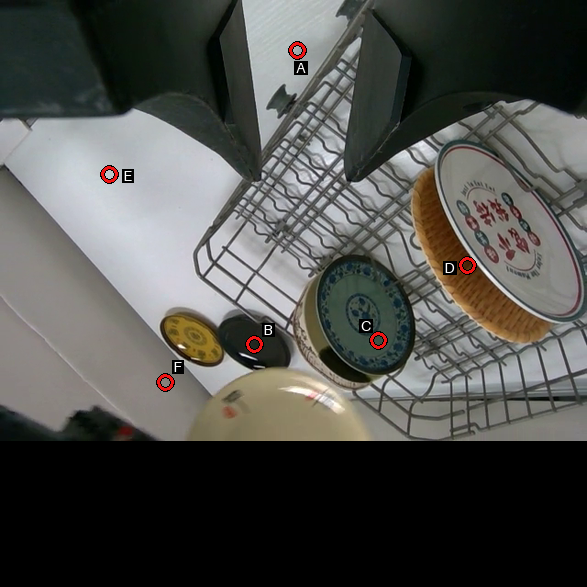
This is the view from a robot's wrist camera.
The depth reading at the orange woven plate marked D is 0.283 m.
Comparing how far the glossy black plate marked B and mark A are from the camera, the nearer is mark A.
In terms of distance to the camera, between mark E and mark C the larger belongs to mark E.
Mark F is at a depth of 0.827 m.
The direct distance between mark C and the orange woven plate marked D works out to 0.195 m.
